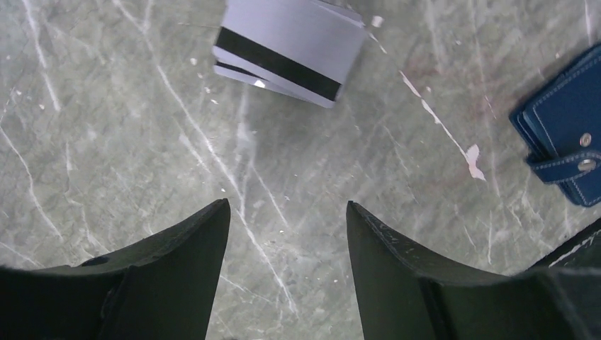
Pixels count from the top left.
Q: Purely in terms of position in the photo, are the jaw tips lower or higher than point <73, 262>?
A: The jaw tips are higher in the photo.
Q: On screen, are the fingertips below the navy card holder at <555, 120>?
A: Yes.
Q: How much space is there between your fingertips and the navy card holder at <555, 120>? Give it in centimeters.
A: It's 21.2 centimeters.
